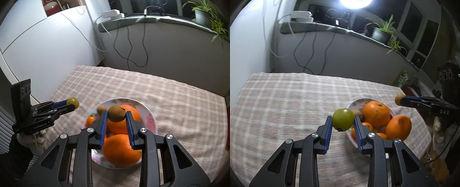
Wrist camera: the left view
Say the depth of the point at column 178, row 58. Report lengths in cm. 41.8 centimeters.
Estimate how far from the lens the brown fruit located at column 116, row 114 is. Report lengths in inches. 4.8 inches.
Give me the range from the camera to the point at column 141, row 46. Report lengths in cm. 50.2 centimeters.
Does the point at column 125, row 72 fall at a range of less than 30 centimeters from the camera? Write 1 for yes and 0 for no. 0
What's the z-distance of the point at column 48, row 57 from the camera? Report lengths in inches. 14.0 inches.
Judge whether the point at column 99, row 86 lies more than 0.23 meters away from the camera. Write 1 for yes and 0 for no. 1
